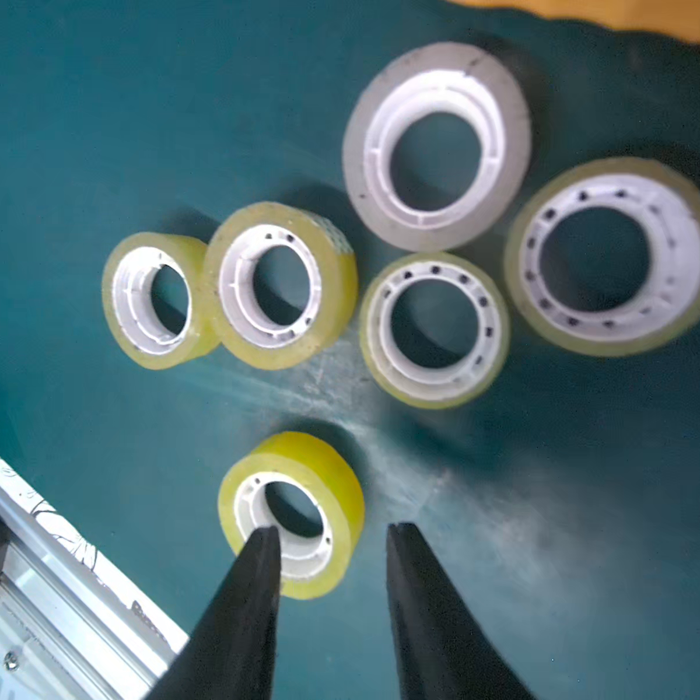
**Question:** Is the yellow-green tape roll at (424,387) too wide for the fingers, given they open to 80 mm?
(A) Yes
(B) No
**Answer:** (B)

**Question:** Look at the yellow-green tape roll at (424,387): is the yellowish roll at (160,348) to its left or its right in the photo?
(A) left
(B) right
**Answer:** (A)

